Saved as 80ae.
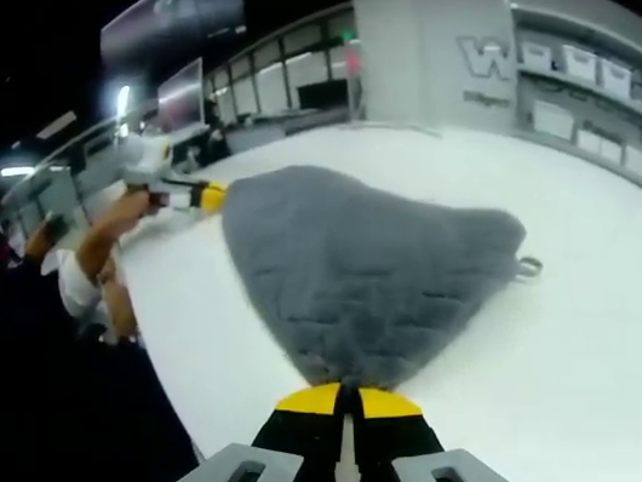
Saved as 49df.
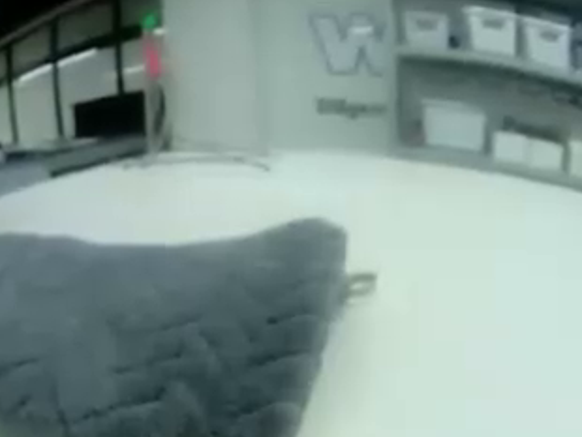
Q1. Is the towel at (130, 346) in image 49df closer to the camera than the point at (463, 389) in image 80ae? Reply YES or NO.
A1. NO

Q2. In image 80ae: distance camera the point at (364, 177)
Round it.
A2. 40 centimeters

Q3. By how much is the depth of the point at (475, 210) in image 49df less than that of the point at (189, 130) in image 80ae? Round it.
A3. 18 centimeters

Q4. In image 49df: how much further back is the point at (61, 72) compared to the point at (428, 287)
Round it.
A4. 356 centimeters

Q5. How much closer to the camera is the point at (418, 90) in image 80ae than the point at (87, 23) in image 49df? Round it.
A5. 142 centimeters

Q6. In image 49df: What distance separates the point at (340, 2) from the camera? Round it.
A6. 256 centimeters

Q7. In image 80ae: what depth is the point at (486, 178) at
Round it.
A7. 36 centimeters

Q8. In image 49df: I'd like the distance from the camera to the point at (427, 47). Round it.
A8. 194 centimeters

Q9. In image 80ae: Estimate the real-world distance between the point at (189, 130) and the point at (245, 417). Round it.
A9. 86 centimeters

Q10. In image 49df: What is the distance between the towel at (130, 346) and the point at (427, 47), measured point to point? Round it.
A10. 221 centimeters

